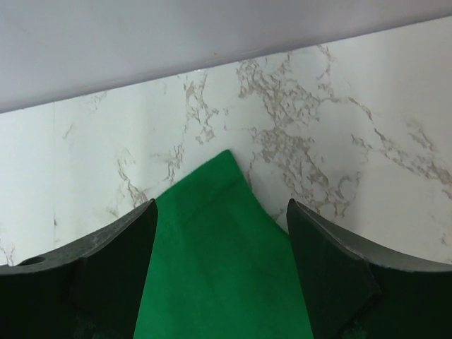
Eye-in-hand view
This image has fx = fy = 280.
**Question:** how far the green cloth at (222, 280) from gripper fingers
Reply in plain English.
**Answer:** The Euclidean distance from the gripper fingertips to the green cloth at (222, 280) is 4.5 centimetres.

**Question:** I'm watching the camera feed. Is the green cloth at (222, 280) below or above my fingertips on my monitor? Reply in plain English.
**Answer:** The green cloth at (222, 280) appears below the fingertips in the photo.

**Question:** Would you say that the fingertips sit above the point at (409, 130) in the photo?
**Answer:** No.

